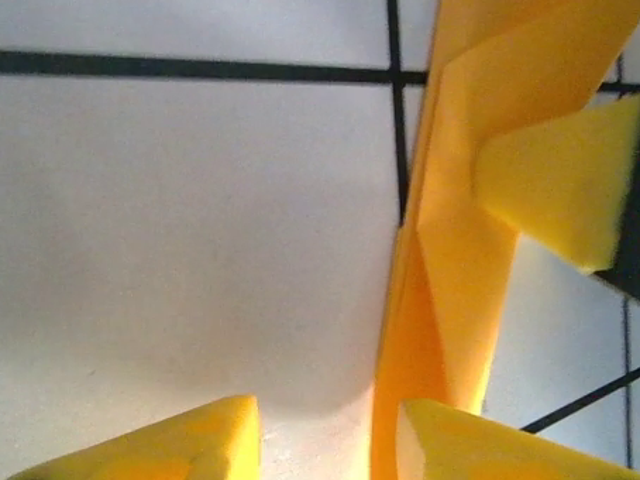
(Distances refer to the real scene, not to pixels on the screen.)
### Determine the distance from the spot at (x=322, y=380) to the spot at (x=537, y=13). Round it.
~5 inches

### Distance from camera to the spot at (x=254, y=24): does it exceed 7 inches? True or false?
False

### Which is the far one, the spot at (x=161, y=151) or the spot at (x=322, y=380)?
The spot at (x=322, y=380)

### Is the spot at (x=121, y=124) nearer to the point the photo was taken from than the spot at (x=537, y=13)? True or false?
True

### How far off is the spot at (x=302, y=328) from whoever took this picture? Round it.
~5 inches

